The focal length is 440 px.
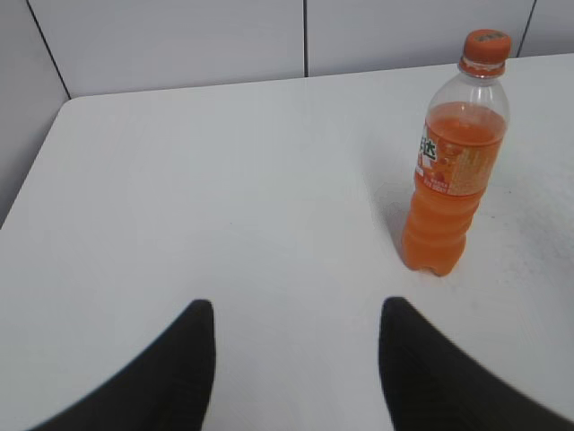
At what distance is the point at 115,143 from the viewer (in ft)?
2.015

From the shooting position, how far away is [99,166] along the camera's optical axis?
0.577m

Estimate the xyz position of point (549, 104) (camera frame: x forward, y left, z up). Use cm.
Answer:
(63.6, -37.5, 13.7)

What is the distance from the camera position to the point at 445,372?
3.22 inches

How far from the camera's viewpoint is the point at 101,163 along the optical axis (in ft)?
1.907

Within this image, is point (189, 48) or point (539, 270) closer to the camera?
point (539, 270)

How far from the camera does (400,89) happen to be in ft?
2.253

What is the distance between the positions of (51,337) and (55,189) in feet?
0.706

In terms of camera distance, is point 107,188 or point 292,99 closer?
point 107,188

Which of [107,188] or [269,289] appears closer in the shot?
[269,289]

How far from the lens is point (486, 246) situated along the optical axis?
45.4cm

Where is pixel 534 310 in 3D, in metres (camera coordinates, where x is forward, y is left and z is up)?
(0.399, -0.221, -0.098)

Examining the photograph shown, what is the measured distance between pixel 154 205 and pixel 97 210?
66mm

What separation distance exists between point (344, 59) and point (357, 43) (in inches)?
1.28

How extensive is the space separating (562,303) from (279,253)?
0.873 feet

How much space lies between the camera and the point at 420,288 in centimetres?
42.0

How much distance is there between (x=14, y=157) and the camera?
58.9 cm

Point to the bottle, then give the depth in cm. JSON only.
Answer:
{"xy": [453, 171], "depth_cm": 34.8}
